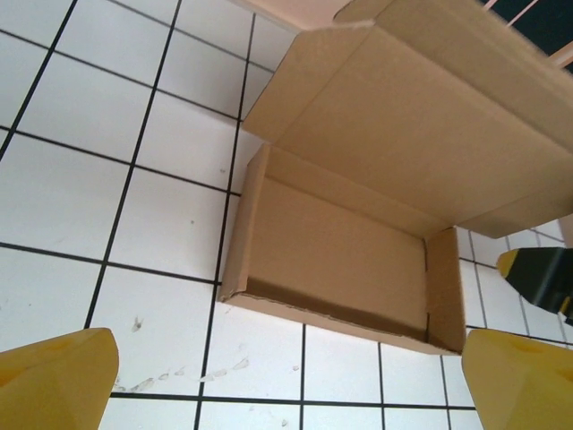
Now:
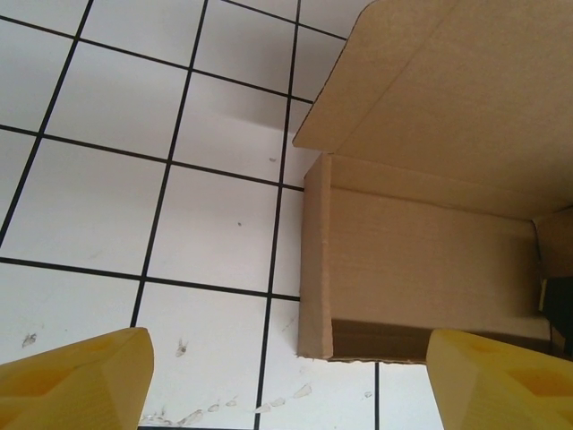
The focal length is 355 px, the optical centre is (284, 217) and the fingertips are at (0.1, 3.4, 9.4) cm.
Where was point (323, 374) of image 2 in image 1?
[259, 350]
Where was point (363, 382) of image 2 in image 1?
[291, 358]
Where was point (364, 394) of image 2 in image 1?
[292, 368]
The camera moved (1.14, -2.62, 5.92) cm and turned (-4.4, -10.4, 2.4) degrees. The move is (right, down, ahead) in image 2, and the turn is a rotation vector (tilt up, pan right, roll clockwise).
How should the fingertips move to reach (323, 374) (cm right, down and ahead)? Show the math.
Match in image 1: (259, 350)
Lens distortion: small
Without the rotation = (259, 350) rotated by (4.4, 10.4, -2.4) degrees = (328, 320)
Disparity in y = 320 - 374 = -54 px
Pixels from centre = 320 - 217 = 103 px
Depth = (focal length · move down - pixels from centre · move ahead) / disparity = (355 · (-2.62) - 103 · 5.92) / (-54) = (-930.1 - 609.76) / (-54) = -1539.86 / (-54) = 28.5 cm
Right of the camera = (x - centre x) · depth / focal length = (323 - 284) · 28.5 / 355 = 3.1 cm
Down from the camera = (y - centre y) · depth / focal length = (374 - 217) · 28.5 / 355 = 12.6 cm
Offset = (right, down, depth) - fingertips = (3.1, 12.6, 28.5) - (0.1, 3.4, 9.4) = (3.0, 9.2, 19.1) cm
Is that point where the fingertips would close? no
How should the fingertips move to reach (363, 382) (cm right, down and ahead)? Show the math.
Match in image 1: (291, 358)
Lens distortion: small
Without the rotation = (291, 358) rotated by (4.4, 10.4, -2.4) degrees = (361, 328)
Disparity in y = 328 - 382 = -54 px
Pixels from centre = 328 - 217 = 111 px
Depth = (focal length · move down - pixels from centre · move ahead) / disparity = (355 · (-2.62) - 111 · 5.92) / (-54) = (-930.1 - 657.12) / (-54) = -1587.22 / (-54) = 29.4 cm
Right of the camera = (x - centre x) · depth / focal length = (363 - 284) · 29.4 / 355 = 6.5 cm
Down from the camera = (y - centre y) · depth / focal length = (382 - 217) · 29.4 / 355 = 13.7 cm
Offset = (right, down, depth) - fingertips = (6.5, 13.7, 29.4) - (0.1, 3.4, 9.4) = (6.4, 10.3, 20.0) cm
Is that point where the fingertips would close? no
